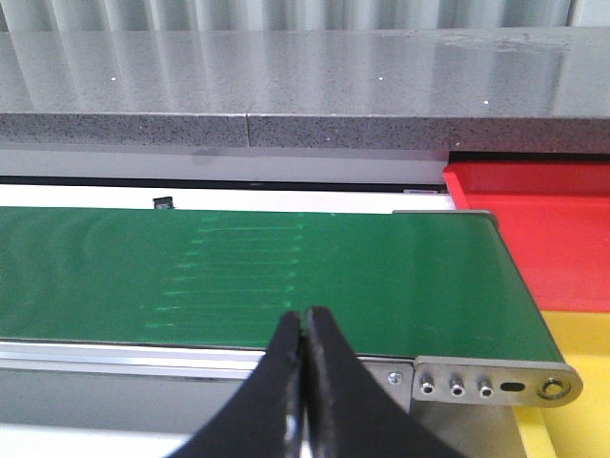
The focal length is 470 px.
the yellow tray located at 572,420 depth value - 281 millimetres
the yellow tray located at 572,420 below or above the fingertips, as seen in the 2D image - below
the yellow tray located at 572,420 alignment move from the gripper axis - right 157 millimetres, down 140 millimetres
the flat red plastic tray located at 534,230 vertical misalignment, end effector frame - down 103 millimetres
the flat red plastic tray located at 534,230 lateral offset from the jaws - right 223 millimetres
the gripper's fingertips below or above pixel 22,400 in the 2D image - above
